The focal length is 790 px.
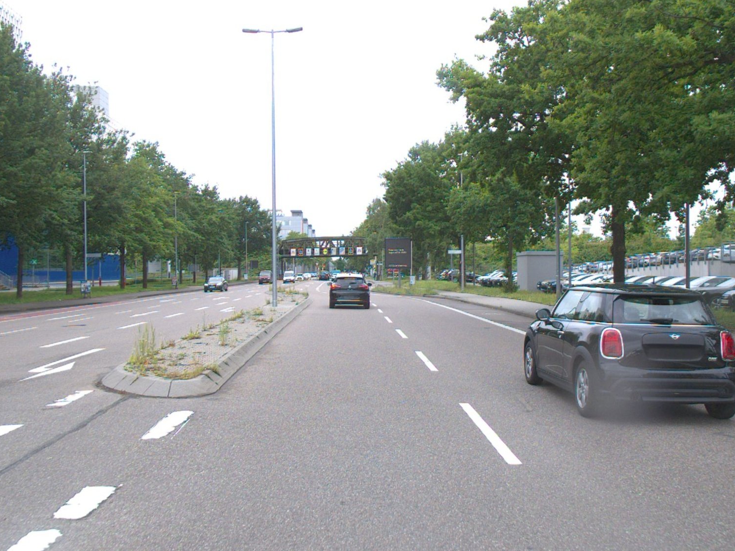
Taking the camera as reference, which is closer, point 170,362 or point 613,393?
point 613,393

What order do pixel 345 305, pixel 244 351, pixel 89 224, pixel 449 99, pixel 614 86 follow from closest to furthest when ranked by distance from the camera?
pixel 244 351 < pixel 614 86 < pixel 449 99 < pixel 345 305 < pixel 89 224

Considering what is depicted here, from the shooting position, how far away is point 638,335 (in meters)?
7.91

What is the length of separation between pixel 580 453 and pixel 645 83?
13.4 m

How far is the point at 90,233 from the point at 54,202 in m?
24.3

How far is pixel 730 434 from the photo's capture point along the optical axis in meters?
7.90

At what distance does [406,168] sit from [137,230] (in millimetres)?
27911

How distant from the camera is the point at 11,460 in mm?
6474

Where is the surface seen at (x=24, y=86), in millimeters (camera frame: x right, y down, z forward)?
(-19754, -10402, 46110)

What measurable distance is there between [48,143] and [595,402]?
43381 millimetres

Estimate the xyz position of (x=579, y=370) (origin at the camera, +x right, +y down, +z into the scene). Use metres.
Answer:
(2.42, 1.03, 9.03)

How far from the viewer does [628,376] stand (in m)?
7.73

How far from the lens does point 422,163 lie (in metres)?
67.8

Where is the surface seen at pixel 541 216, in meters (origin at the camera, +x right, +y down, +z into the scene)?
(10.46, -3.42, 47.59)

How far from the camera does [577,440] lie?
24.4 ft

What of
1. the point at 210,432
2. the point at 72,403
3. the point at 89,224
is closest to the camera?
the point at 210,432

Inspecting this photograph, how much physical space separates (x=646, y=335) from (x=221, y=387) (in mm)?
5336

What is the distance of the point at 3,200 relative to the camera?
128 feet

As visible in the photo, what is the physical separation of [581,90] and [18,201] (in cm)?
3622

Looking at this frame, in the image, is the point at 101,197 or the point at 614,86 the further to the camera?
the point at 101,197

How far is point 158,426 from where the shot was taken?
7.94 m

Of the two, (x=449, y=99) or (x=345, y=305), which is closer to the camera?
(x=449, y=99)

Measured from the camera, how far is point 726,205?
23500 millimetres
